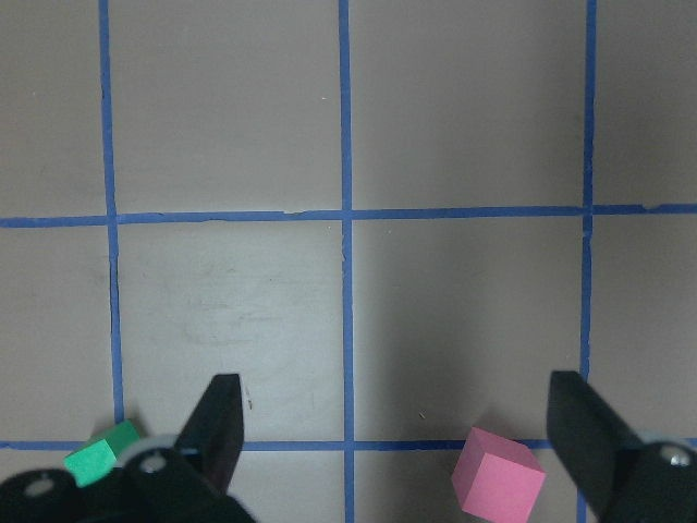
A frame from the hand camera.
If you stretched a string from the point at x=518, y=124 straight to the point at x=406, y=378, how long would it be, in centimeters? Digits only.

27.6

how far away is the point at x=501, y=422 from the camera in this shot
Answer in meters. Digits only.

0.519

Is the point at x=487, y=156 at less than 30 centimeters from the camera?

nope

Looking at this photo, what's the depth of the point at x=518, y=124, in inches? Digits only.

19.7

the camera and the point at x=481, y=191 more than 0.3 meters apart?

yep

